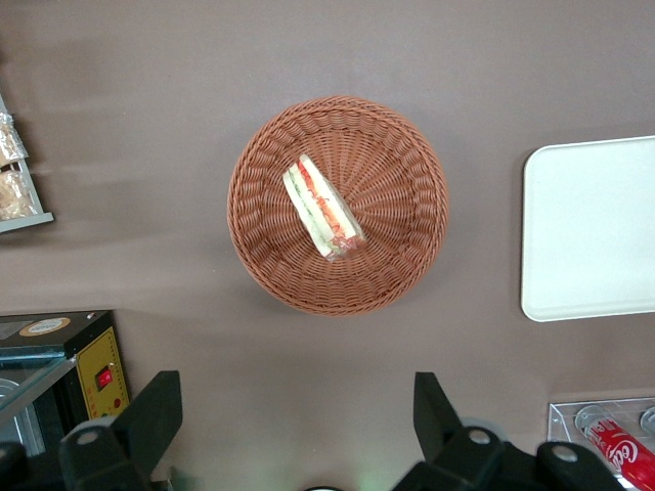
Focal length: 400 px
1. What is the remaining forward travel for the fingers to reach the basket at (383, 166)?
41.0 cm
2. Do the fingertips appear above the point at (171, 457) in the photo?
yes
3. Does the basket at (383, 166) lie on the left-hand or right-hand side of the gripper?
right
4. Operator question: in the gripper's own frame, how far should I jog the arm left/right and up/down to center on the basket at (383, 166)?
right by 8.8 cm, up by 10.3 cm
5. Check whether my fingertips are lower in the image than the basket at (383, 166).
yes
